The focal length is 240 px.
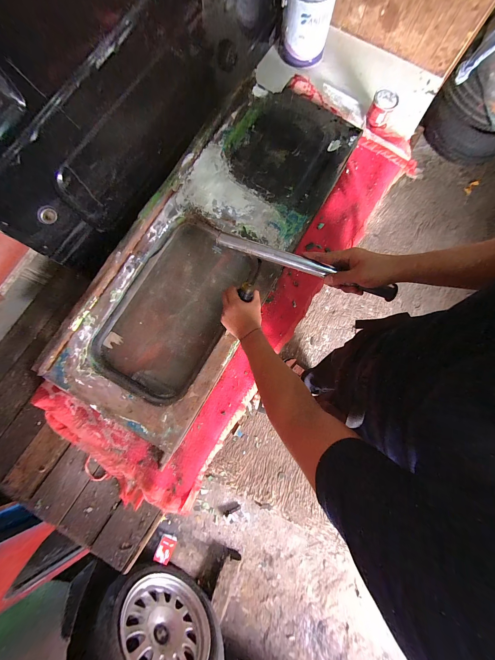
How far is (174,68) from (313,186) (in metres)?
0.41

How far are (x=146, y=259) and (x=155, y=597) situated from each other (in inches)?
57.60

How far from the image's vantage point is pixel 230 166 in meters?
0.66

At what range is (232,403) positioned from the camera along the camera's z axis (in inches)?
24.91

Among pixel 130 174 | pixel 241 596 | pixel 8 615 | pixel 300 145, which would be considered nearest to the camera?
pixel 130 174

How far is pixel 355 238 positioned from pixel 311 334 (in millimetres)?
713

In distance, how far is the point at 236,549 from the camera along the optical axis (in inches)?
49.18

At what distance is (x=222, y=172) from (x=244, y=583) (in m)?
1.85

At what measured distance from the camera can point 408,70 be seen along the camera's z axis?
0.79 meters

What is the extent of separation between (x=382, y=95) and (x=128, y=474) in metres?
1.26

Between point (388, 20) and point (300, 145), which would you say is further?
point (388, 20)

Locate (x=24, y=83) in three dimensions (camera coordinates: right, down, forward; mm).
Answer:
(-326, -360, 348)

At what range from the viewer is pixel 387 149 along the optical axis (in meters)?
0.72

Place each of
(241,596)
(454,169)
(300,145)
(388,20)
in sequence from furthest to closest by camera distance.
1. (454,169)
2. (241,596)
3. (388,20)
4. (300,145)

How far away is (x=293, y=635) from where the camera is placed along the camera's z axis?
120.5 centimetres

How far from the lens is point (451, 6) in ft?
2.18

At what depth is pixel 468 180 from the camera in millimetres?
1503

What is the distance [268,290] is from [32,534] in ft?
3.00

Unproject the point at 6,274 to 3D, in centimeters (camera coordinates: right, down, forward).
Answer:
(-55.0, -12.7, 54.2)

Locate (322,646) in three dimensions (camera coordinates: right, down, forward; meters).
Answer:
(0.376, 1.598, 1.199)

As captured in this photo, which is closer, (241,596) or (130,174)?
(130,174)

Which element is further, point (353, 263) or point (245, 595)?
point (245, 595)

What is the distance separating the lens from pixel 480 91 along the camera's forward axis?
3.823ft
